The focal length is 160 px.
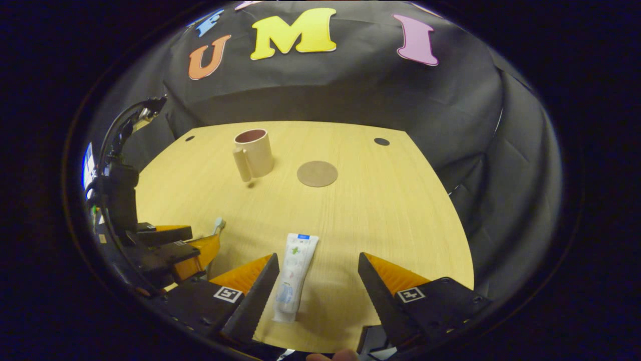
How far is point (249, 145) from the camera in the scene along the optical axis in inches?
10.82

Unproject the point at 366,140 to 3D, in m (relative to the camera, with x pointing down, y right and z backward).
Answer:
(-0.163, 0.144, -0.486)

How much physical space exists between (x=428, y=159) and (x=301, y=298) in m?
0.740

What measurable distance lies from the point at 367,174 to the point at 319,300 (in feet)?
0.992

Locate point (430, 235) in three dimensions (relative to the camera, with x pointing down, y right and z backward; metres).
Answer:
(0.106, 0.205, -0.237)

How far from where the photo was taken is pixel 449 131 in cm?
46.9

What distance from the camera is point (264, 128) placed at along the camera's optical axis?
0.547m

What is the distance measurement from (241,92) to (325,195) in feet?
2.013

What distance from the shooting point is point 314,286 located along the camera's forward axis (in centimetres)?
17.8

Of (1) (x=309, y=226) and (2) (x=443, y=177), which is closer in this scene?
(1) (x=309, y=226)

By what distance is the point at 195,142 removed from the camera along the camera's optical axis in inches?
19.20

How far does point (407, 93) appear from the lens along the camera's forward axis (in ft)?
1.429

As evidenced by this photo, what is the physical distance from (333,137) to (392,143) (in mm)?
201

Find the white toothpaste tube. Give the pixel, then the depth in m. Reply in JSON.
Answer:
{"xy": [296, 273], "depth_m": 0.181}

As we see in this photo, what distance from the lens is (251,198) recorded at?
11.49 inches

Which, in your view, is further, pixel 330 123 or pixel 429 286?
pixel 330 123

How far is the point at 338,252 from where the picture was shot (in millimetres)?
220

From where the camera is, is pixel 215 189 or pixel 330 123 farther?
pixel 330 123
